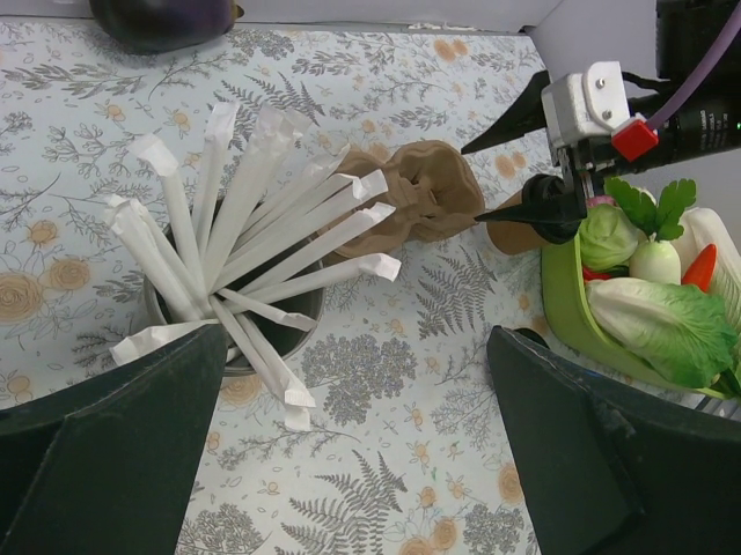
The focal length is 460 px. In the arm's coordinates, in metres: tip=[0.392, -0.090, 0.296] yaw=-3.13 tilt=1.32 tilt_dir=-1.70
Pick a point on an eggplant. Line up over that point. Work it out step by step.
Eggplant: at (147, 26)
Going straight down, the gripper lands at: (275, 378)
Gap right in the picture ≈ -0.105 m
Gap up in the picture ≈ 0.326 m
Picture right, in the arm's axes = (cos(yaw), sin(yaw)) = (cos(-3.13), sin(-3.13)) = (-1.000, -0.012)
Picture up, in the arm's axes = (-sin(yaw), cos(yaw)) = (0.012, -1.000)
Move = gap right × picture right + gap up × picture up = -0.105 × (-1.000, -0.012) + 0.326 × (0.012, -1.000) = (0.109, -0.325) m
New position = tip + move = (0.392, -0.090) + (0.109, -0.325) = (0.501, -0.415) m
Length of the move = √(0.109² + (-0.325)²) = 0.343 m
Lined up already (within 0.02 m)? 0.343 ≥ 0.02, so no
